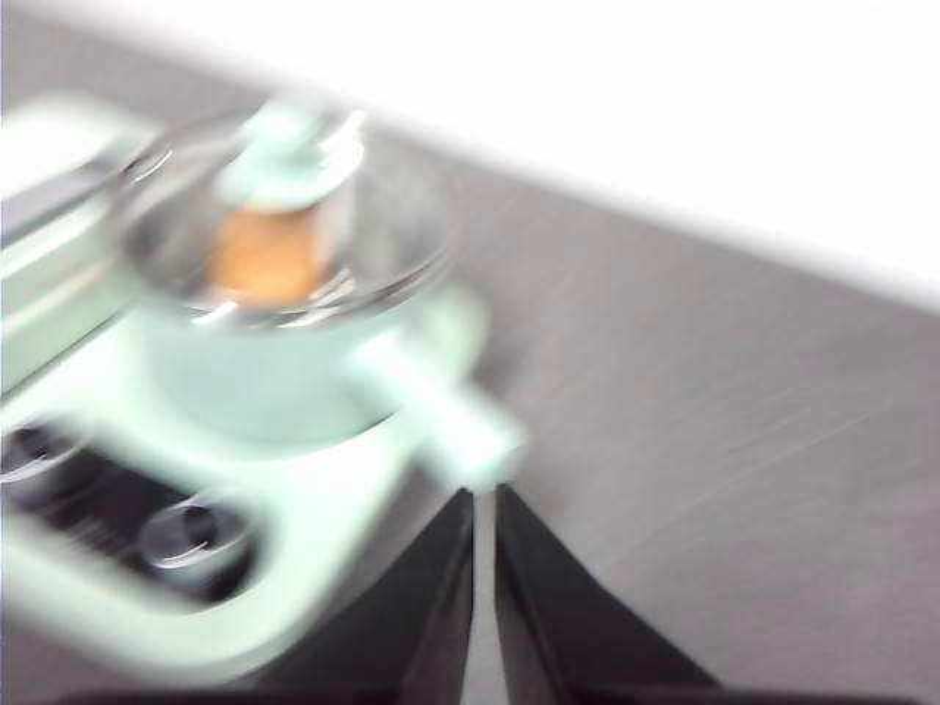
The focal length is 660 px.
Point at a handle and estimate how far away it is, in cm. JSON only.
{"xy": [475, 444], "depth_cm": 26.8}
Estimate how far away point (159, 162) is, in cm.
32.9
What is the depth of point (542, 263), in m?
0.593
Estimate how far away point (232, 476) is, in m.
0.314
